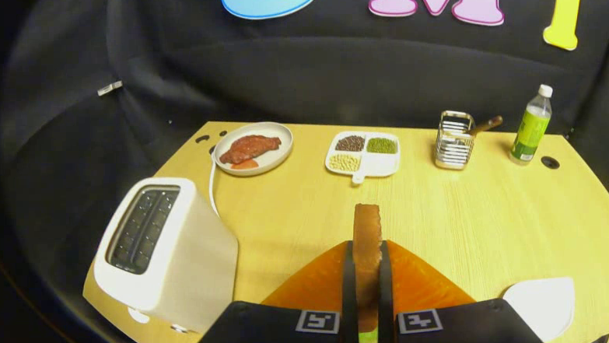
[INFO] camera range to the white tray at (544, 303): 191 millimeters
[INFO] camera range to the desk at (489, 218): 350 millimeters
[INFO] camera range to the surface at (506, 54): 424 millimeters
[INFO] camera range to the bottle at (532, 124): 353 millimeters
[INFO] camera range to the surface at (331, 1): 458 millimeters
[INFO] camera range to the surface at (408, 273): 102 millimeters
